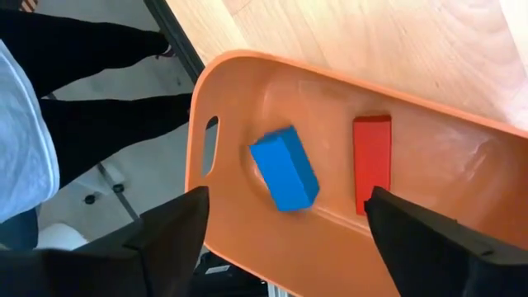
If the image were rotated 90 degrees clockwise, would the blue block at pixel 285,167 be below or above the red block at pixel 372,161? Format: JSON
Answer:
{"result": "above"}
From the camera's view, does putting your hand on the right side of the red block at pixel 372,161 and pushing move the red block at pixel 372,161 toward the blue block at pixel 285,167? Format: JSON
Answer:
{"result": "yes"}
